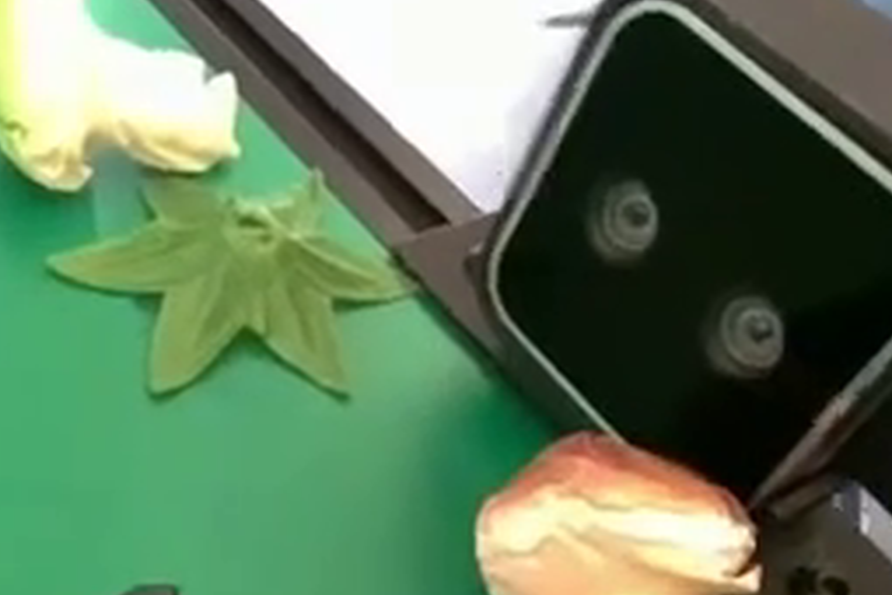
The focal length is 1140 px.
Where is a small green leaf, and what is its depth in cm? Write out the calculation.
Pixel: (131, 264)
Edge pixels: (77, 283), (214, 241)
Span in the image = √((214 - 77)² + (283 - 241)²) = 143 px
Actual span ≈ 1.8 cm
Distance = focal length × actual span / span in the image = 1140 × 1.8 / 143 = 14.3 cm
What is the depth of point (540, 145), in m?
0.125
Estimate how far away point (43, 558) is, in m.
0.118
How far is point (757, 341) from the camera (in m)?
0.113
